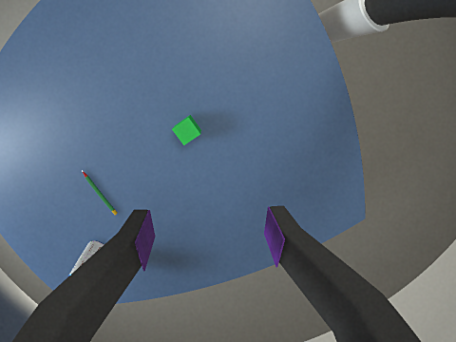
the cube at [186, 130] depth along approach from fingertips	211mm
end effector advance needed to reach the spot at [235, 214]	246mm
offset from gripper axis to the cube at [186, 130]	31mm to the left, 13mm up
